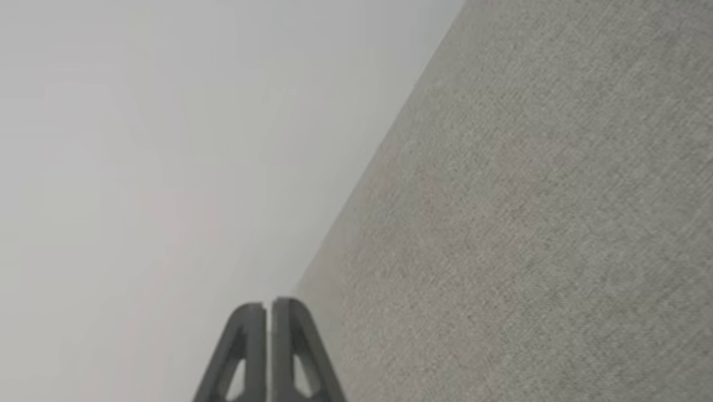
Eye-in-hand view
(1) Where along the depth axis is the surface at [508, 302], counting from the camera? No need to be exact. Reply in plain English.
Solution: I'd estimate 10 inches.
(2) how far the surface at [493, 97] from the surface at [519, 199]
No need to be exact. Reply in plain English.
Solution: ~3 inches
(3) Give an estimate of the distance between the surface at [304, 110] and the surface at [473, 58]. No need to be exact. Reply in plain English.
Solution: About 12 inches, straight-line.
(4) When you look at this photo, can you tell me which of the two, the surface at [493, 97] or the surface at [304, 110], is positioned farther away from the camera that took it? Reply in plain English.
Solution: The surface at [304, 110] is more distant.
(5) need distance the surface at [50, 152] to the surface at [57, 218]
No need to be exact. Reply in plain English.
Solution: About 3 inches, straight-line.
